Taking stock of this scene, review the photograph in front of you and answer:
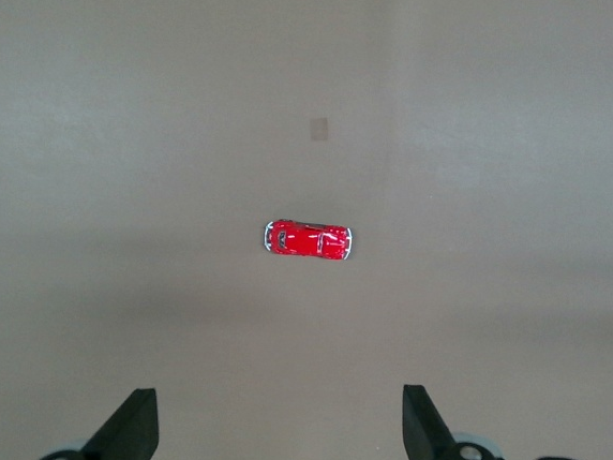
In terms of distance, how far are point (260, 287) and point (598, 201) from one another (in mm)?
488

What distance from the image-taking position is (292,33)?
54.6cm

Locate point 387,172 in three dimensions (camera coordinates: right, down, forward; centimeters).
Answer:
(11.1, -7.9, 56.8)

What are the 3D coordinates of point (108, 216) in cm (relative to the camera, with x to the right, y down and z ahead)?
(-27.4, -1.9, 57.5)

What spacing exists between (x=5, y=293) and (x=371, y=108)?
0.57m

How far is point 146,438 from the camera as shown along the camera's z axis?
14.0 cm

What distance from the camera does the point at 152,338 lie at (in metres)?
0.60

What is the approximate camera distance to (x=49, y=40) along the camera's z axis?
546 millimetres

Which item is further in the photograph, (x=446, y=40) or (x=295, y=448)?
(x=295, y=448)

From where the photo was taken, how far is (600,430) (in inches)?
24.17

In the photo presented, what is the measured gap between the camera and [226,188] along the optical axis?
1.873 feet

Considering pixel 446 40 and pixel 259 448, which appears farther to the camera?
pixel 259 448

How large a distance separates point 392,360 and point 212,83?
1.516 ft

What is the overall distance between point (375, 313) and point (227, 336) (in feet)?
0.71

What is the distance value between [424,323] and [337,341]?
0.424 feet

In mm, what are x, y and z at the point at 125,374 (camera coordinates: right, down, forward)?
(-264, 212, 603)

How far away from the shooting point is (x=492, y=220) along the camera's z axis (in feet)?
1.89

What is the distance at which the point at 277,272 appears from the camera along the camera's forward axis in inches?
23.06

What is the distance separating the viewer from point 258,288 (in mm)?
588

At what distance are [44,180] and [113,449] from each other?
561 millimetres

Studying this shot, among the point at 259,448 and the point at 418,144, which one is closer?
the point at 418,144
